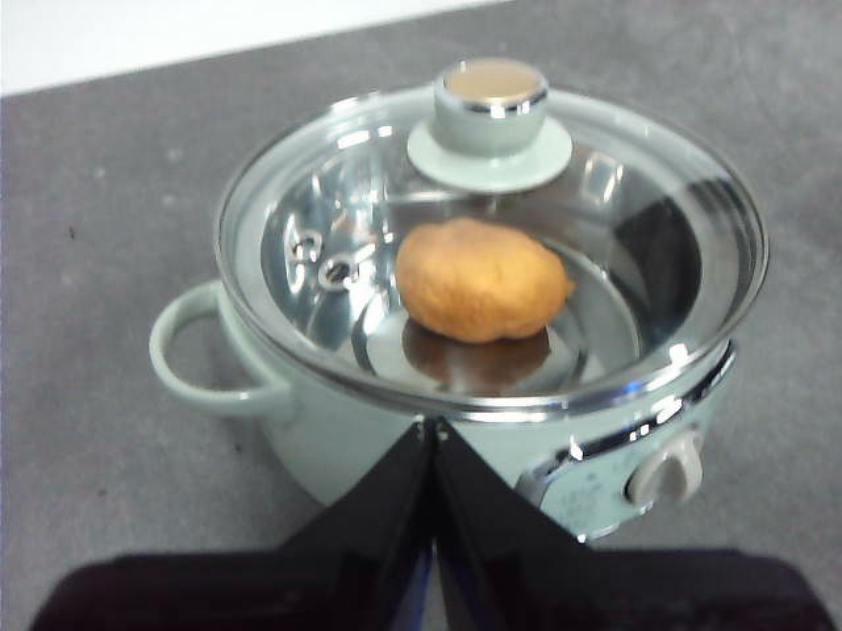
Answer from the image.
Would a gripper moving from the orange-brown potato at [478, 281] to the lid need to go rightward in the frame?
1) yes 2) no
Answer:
1) yes
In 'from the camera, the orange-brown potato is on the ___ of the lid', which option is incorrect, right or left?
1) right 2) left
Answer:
1) right
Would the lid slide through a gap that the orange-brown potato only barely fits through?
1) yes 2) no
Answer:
2) no
